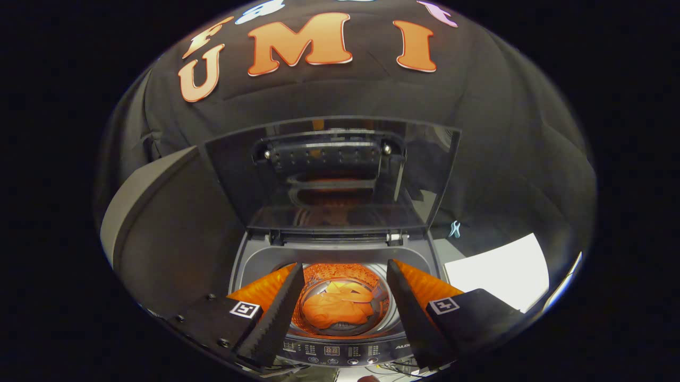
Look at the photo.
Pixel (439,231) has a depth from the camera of 104 cm.
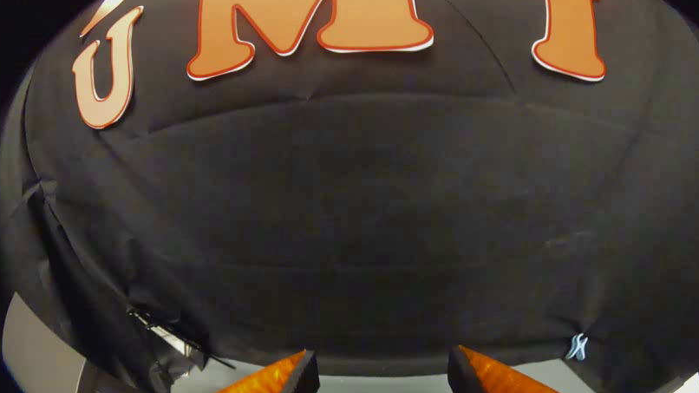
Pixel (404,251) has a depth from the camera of 51 cm.
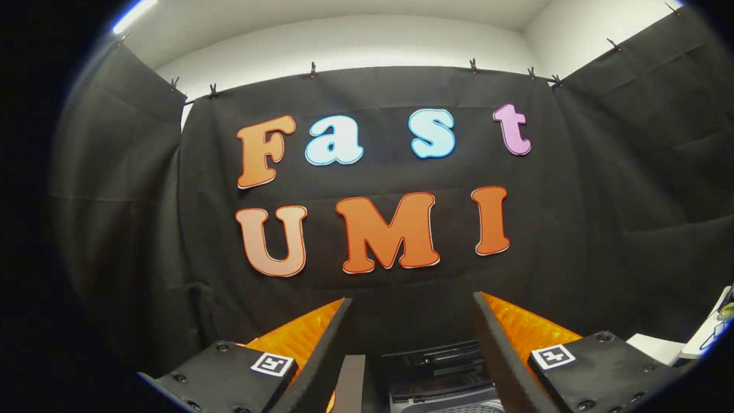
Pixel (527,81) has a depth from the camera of 102 cm.
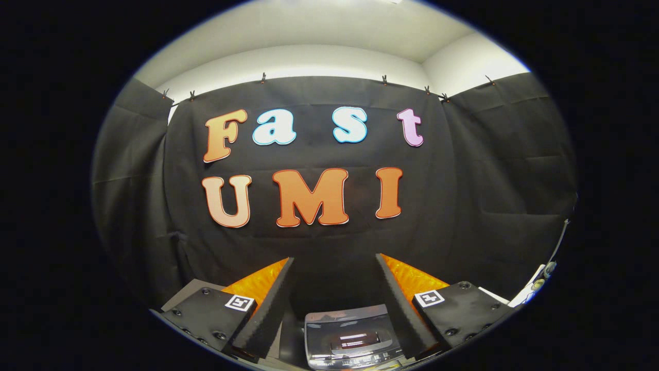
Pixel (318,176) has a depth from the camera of 81 cm.
